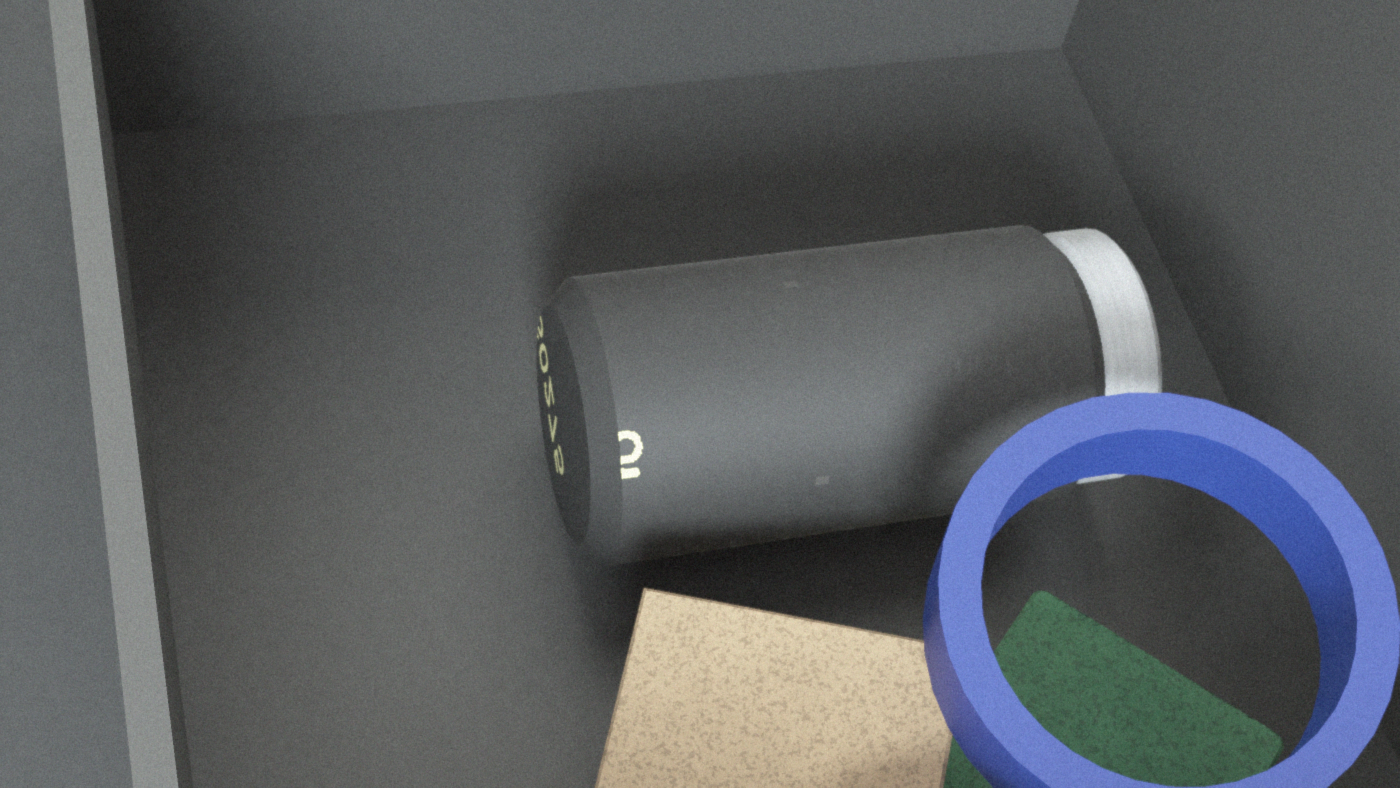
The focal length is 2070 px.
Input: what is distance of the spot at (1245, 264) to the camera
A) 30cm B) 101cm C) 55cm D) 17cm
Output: C
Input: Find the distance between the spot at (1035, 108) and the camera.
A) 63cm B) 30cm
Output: A
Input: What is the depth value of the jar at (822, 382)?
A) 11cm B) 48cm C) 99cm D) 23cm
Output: B
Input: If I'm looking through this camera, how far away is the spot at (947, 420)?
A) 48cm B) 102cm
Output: A
